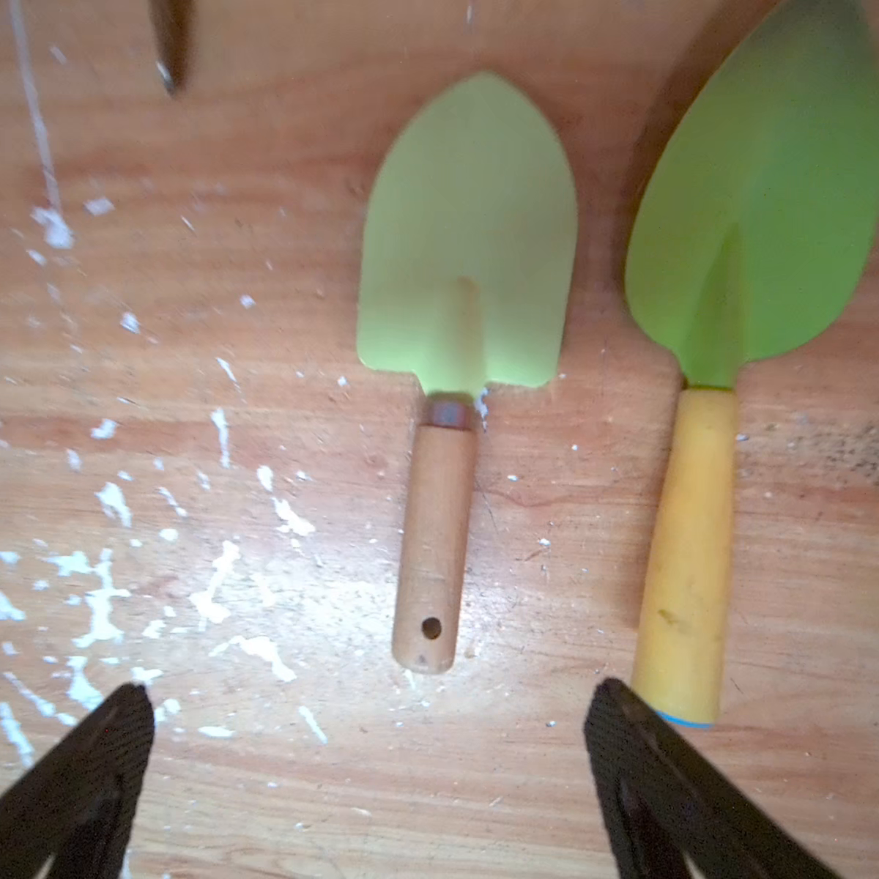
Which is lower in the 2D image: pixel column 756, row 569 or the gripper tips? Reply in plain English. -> The gripper tips are lower in the 2D image.
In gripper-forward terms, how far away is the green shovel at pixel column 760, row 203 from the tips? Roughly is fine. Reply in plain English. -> Counting only the direction the gripper points, the green shovel at pixel column 760, row 203 is ahead of the jaw tips by 0.11 metres.
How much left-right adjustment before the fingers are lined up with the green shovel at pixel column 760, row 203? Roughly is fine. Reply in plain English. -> With respect to the gripper tips, the lateral displacement of the green shovel at pixel column 760, row 203 is 0.13 metres to the right.
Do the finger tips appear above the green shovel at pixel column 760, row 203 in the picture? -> No.
